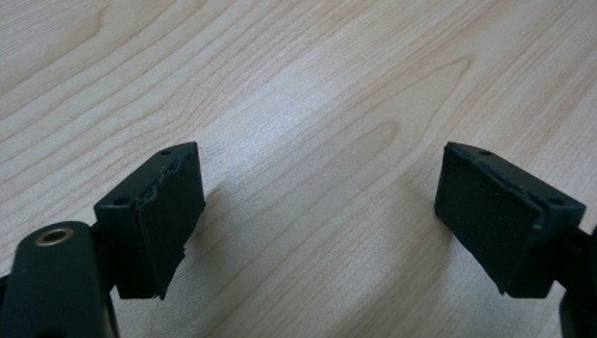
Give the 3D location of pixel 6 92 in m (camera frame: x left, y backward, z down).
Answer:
(0.117, -0.121, -0.031)

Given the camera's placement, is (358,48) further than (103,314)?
Yes

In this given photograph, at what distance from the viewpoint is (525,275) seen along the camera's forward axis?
0.07m

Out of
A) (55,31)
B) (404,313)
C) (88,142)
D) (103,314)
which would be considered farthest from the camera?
(55,31)

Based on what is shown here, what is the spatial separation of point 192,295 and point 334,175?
0.06 meters

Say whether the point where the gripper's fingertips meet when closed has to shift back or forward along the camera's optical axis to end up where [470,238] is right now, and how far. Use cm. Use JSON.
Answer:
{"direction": "back", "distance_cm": 3.1}

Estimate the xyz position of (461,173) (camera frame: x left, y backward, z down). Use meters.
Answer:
(-0.044, -0.082, 0.001)

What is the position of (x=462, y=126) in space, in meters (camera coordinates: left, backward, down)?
(-0.063, -0.116, -0.017)

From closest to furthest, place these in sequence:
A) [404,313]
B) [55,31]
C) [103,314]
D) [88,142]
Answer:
[103,314], [404,313], [88,142], [55,31]

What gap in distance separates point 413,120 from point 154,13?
12.5cm

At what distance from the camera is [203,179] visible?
0.351 feet

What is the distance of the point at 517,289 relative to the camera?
0.07 metres

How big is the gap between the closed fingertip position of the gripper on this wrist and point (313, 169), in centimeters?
0.6

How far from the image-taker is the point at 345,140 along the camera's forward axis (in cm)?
11.3

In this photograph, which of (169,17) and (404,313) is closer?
(404,313)

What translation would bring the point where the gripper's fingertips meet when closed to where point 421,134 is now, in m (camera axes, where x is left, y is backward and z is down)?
(-0.036, -0.003, -0.015)

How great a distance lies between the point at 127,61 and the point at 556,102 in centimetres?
17.6

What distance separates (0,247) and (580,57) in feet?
0.76

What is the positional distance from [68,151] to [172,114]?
0.128 ft

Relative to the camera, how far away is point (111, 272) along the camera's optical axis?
61mm

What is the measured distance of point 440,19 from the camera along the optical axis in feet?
0.46

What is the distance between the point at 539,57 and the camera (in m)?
0.13

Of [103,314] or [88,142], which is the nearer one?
[103,314]

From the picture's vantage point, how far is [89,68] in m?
0.13

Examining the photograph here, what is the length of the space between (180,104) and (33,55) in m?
0.07

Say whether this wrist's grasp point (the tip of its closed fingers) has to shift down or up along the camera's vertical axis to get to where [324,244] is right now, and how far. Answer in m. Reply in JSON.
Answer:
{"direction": "down", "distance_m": 0.022}

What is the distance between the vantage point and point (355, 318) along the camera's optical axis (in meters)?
0.09
